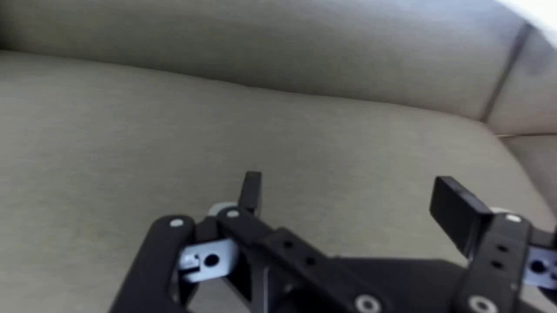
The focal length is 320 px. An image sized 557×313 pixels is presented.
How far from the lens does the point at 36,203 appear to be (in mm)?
236

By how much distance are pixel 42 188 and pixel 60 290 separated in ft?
0.278

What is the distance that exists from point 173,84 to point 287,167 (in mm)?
189

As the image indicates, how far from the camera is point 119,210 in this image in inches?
9.71

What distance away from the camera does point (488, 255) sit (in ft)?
0.289

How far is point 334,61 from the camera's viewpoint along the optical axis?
447 millimetres

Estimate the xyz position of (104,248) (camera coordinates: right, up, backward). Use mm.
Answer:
(-125, -64, -225)

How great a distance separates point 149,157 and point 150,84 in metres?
0.139

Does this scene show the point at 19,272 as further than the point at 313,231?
No

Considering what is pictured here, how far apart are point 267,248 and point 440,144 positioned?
1.289ft

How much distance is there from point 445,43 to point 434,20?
0.038 m

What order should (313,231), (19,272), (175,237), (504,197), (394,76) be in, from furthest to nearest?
(394,76)
(504,197)
(313,231)
(19,272)
(175,237)

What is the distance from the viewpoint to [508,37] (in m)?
0.438

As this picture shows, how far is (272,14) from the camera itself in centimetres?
41.0

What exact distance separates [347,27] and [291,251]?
0.399 meters

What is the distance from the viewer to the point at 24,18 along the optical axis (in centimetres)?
39.4

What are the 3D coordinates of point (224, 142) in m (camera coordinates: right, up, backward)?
(-0.058, 0.015, -0.329)

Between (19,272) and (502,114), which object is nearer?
(19,272)

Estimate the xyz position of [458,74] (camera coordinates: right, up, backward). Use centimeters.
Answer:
(25.9, 12.1, -46.6)

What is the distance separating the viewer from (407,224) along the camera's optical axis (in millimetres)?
298

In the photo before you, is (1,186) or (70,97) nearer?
(1,186)

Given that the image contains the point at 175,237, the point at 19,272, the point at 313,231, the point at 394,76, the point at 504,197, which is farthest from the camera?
the point at 394,76

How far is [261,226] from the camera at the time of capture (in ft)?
0.350
